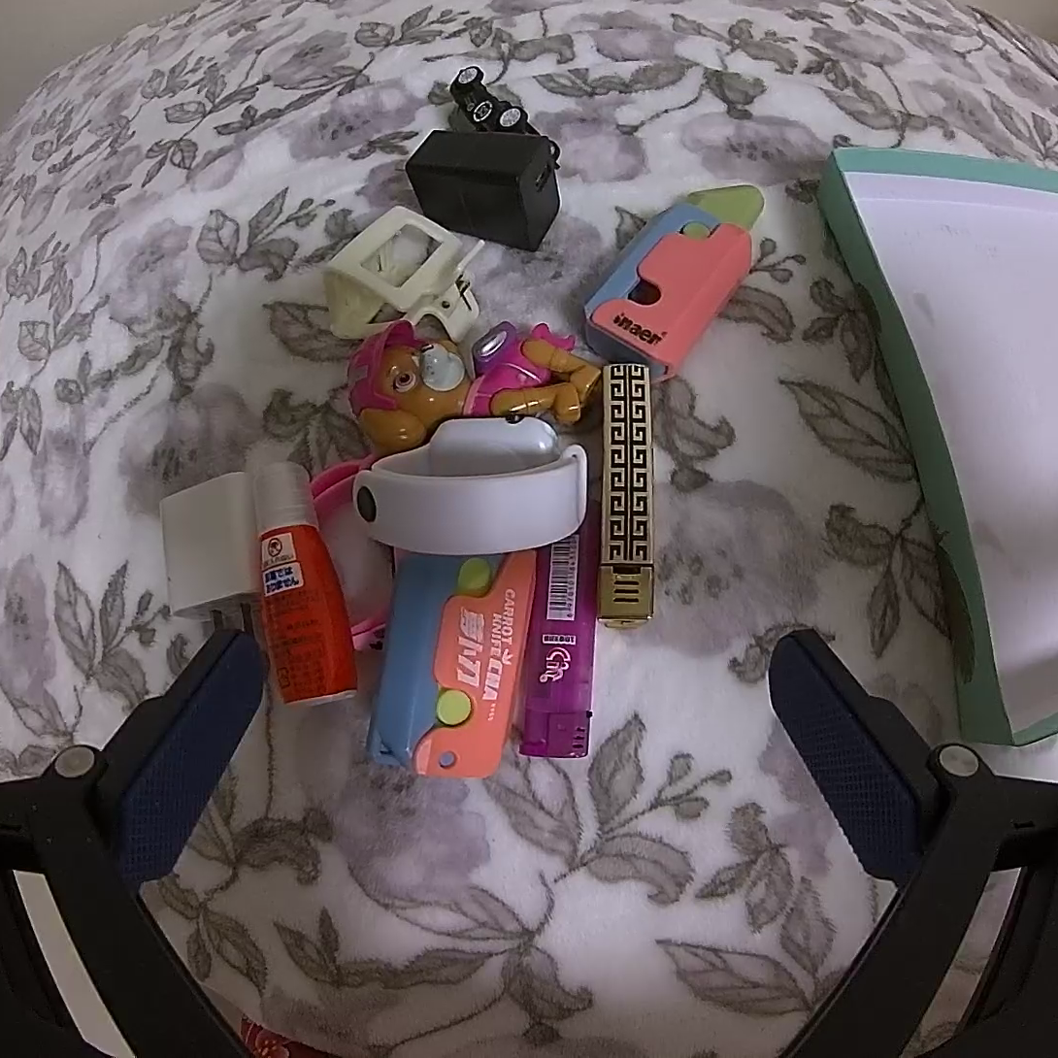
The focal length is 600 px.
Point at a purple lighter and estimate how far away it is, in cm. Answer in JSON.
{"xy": [562, 639], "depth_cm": 16.6}
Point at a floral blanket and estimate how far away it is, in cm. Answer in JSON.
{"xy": [109, 323], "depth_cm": 25.3}
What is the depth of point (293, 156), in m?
0.27
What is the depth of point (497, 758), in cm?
15.3
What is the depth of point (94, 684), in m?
0.19
